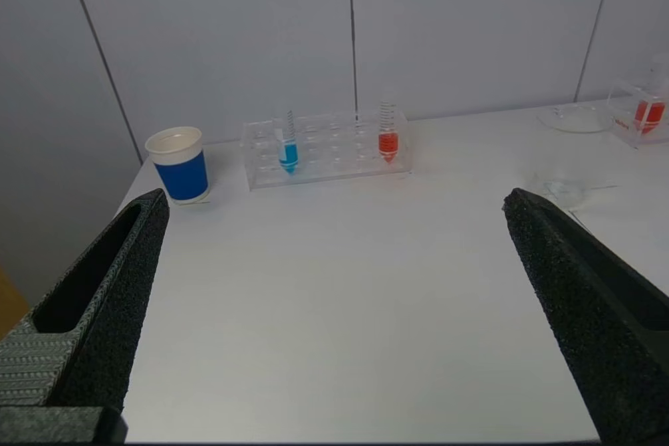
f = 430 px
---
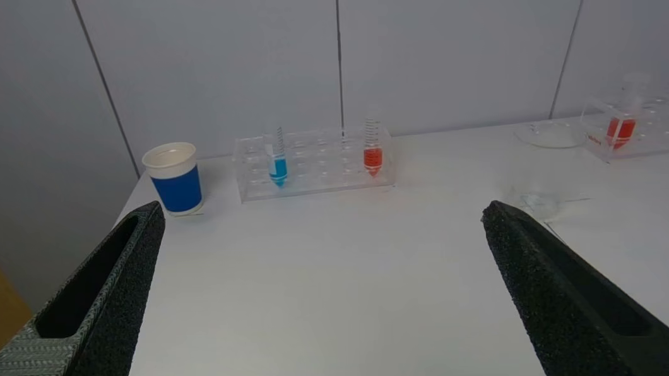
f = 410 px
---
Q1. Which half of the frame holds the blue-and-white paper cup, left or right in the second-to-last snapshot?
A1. left

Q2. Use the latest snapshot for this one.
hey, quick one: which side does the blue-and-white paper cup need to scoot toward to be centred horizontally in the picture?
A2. right

